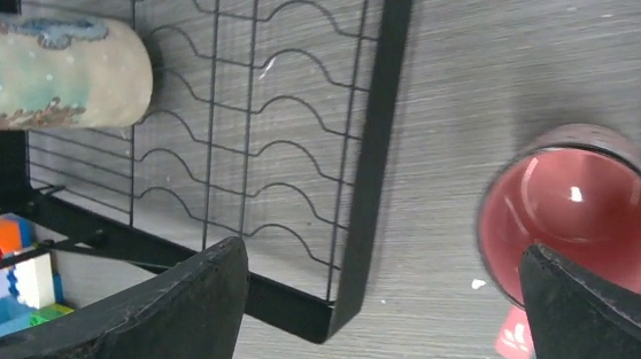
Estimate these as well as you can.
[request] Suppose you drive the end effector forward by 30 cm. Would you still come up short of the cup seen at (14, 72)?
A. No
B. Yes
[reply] A
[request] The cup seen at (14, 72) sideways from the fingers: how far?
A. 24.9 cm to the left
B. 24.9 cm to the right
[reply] A
